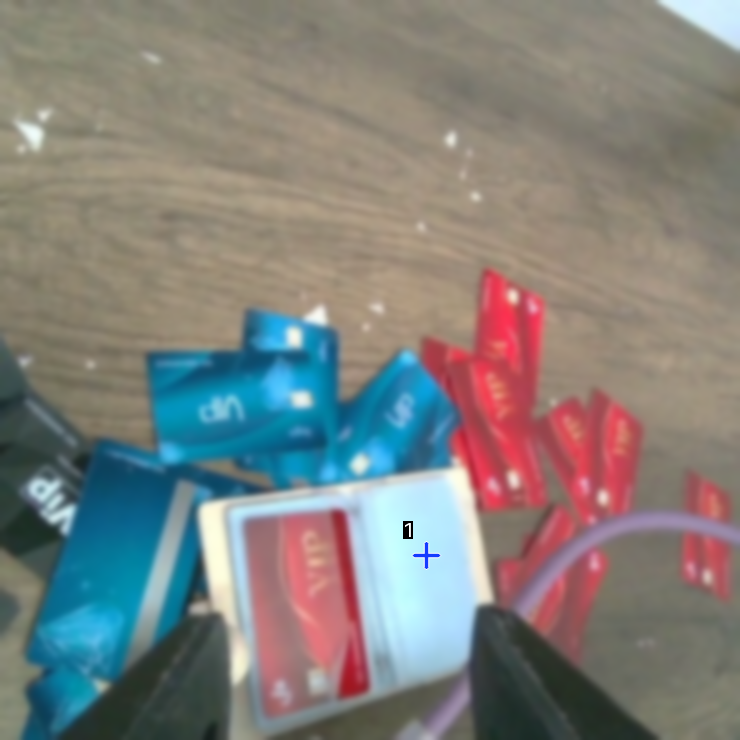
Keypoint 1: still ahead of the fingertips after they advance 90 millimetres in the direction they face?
Yes
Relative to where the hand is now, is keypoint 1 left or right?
Right
